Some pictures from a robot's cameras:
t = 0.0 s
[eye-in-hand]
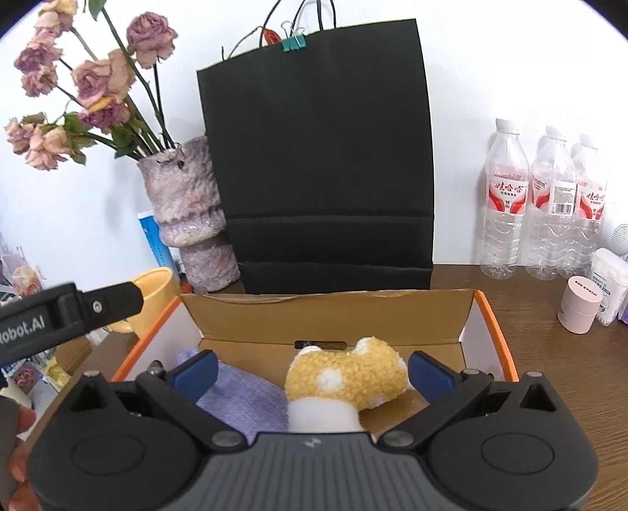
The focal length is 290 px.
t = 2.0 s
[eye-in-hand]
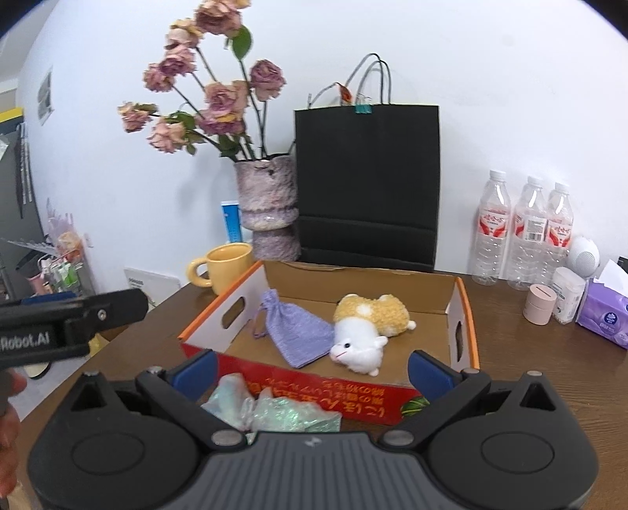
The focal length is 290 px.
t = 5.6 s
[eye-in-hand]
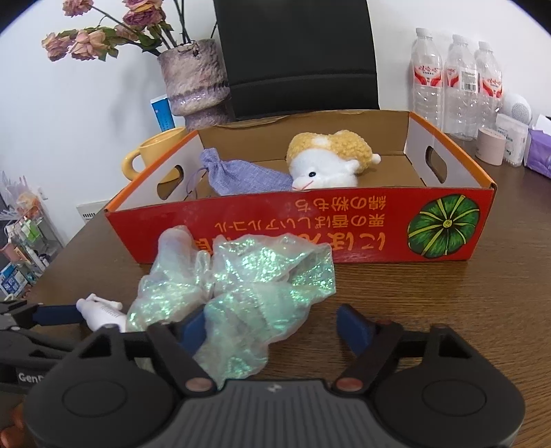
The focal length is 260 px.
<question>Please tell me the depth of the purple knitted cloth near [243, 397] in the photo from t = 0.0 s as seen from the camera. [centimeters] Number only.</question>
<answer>25.2</answer>
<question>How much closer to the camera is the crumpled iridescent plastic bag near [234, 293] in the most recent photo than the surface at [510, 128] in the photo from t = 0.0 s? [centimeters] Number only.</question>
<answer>13.3</answer>
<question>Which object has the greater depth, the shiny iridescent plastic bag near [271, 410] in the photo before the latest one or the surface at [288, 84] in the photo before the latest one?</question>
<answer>surface at [288, 84] in the photo before the latest one</answer>
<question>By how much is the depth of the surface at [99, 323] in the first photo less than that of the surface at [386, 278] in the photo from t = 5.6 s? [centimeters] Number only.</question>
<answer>7.7</answer>
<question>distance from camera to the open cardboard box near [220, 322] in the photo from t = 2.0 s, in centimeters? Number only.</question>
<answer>39.3</answer>
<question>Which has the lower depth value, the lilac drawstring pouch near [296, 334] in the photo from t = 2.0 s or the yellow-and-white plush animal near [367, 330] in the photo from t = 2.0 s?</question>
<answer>yellow-and-white plush animal</answer>
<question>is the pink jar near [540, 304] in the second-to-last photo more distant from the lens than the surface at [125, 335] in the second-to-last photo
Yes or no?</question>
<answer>No</answer>
